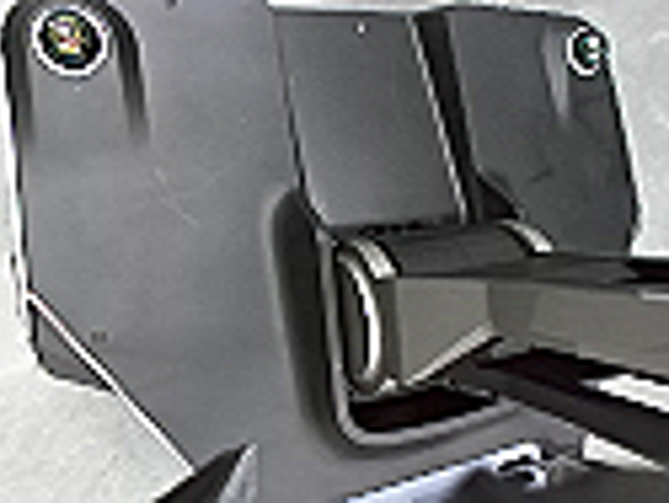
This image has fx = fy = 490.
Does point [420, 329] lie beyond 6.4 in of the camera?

yes

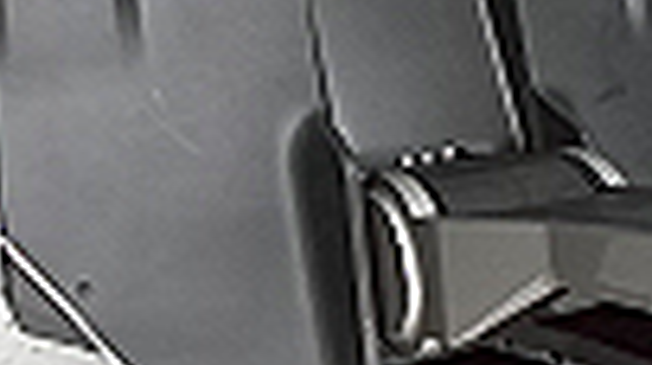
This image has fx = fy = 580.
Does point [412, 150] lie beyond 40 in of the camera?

no

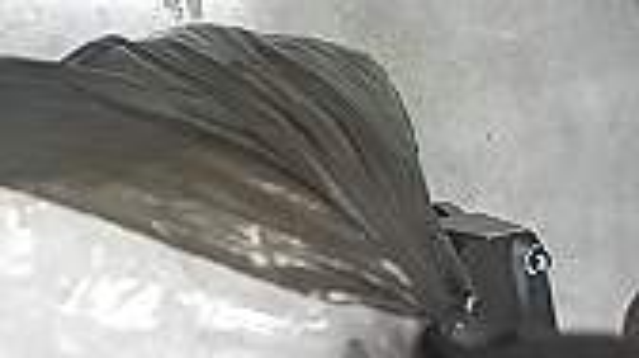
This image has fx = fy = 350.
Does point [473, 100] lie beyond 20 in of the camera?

yes

